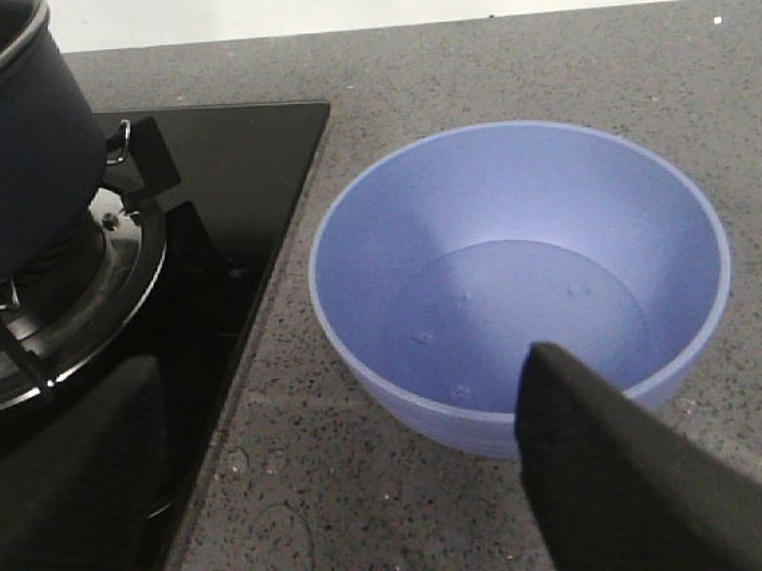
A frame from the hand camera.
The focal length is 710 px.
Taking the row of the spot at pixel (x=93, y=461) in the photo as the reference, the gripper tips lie above it.
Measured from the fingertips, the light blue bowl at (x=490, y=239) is 9 inches away.
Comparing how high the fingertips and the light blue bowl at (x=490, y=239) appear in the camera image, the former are lower.
